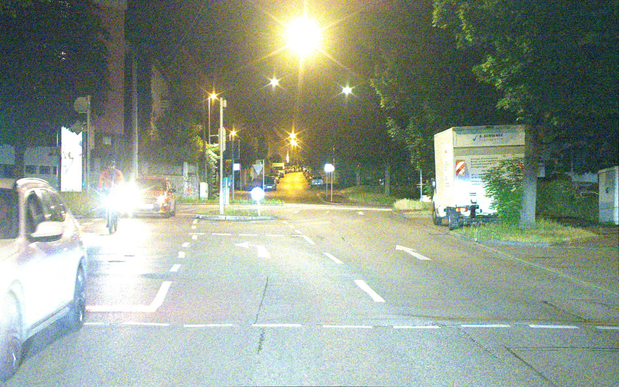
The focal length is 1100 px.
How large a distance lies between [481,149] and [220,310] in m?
19.7

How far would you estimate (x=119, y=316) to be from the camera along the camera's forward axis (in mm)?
12093

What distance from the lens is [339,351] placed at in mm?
9985

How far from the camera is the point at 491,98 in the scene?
4510 cm

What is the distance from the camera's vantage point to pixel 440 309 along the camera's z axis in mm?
13199

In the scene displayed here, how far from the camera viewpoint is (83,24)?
5064cm

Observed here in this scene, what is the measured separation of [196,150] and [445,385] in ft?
220

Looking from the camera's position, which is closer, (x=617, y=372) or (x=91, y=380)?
(x=91, y=380)

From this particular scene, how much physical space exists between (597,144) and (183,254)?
37731 millimetres

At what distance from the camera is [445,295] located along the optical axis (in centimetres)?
1478

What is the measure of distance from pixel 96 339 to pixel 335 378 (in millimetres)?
3039

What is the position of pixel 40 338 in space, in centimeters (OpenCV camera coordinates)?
(-218, 121, 903)

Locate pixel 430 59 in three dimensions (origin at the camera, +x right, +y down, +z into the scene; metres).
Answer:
(4.78, -5.02, 43.00)

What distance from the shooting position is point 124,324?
11.5m

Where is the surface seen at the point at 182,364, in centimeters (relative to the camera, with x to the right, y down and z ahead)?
(-103, 144, 912)

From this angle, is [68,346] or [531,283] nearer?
[68,346]

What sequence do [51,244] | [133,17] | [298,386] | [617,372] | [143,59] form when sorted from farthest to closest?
[133,17], [143,59], [51,244], [617,372], [298,386]

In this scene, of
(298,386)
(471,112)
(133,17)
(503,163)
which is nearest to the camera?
(298,386)

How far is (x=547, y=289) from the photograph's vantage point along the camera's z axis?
51.9 ft

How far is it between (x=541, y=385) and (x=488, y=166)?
23.5 meters

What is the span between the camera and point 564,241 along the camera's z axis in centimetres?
2479

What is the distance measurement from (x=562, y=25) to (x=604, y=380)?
20.8 metres
